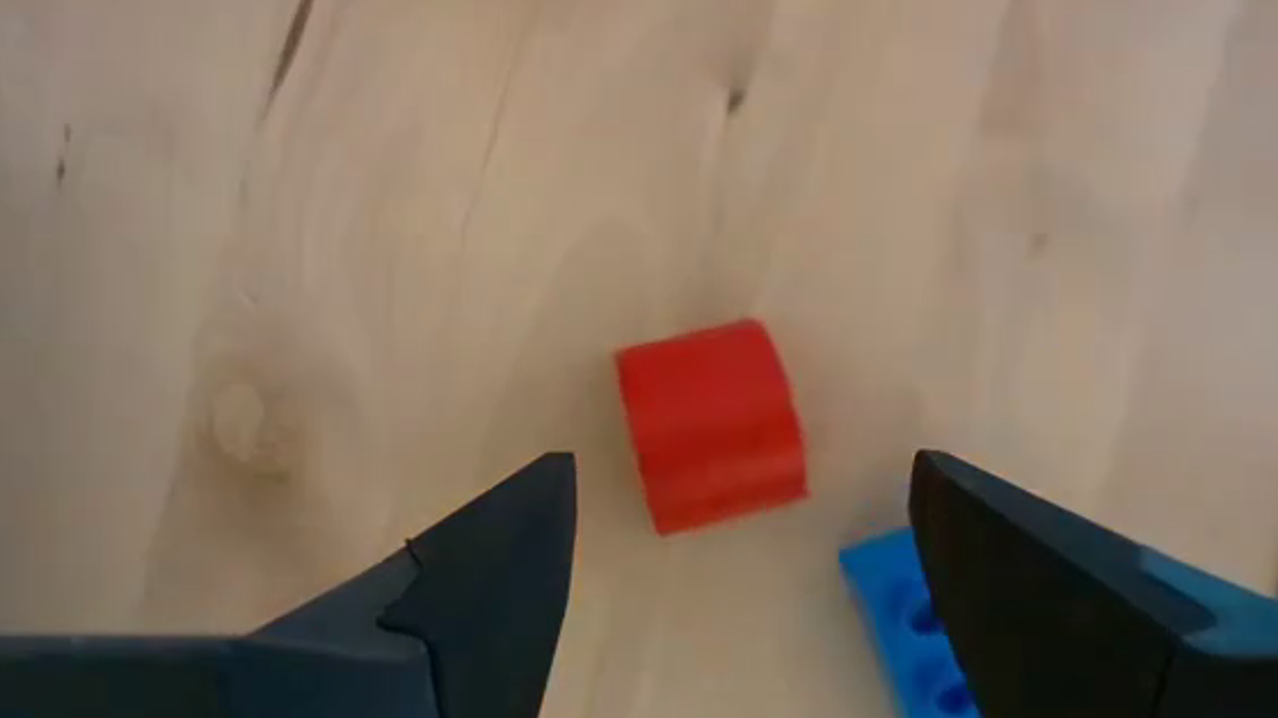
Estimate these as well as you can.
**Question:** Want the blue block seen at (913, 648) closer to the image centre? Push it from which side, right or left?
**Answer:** Right

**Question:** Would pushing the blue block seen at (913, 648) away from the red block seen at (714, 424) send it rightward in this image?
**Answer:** Yes

